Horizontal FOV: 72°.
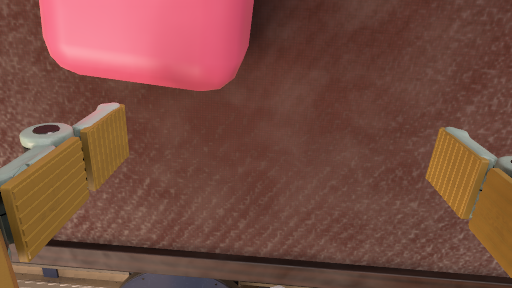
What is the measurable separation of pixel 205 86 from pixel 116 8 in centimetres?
6.8

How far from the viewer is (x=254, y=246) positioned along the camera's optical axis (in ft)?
1.37

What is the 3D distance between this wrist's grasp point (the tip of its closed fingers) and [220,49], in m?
0.07

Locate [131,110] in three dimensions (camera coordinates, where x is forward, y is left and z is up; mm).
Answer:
(357, 126, 34)

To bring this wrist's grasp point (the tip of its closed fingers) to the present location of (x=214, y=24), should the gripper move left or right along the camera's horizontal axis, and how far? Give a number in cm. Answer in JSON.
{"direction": "left", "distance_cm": 3.7}

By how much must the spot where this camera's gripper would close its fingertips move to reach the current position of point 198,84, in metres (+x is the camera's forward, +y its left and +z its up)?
(0.022, 0.050, 0.036)

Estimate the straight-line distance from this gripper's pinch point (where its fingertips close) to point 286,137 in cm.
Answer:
15.6

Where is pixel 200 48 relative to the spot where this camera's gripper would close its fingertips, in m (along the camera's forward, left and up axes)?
(0.007, 0.046, 0.055)

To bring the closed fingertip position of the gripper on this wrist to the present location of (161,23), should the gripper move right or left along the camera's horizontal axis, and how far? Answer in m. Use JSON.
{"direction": "left", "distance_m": 0.068}

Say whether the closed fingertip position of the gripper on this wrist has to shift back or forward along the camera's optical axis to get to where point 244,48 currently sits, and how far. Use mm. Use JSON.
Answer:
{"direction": "forward", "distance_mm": 48}

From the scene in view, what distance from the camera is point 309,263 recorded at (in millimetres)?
417

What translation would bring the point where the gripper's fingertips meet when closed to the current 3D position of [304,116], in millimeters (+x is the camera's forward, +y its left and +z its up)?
(145, -35, 26)

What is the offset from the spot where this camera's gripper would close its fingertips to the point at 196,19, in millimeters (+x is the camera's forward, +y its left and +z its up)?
(0, 48, 70)

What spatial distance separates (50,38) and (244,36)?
12.0 cm

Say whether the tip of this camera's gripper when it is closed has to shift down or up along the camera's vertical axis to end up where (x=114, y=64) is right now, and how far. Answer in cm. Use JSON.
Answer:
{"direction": "up", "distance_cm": 4.8}

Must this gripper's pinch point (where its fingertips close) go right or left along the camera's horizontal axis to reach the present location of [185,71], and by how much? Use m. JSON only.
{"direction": "left", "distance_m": 0.057}

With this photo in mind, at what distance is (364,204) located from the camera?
387 mm

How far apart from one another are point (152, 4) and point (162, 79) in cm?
4.5

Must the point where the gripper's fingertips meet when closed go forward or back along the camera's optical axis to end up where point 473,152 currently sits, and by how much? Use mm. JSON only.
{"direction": "back", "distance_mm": 39}

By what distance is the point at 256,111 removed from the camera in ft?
1.15
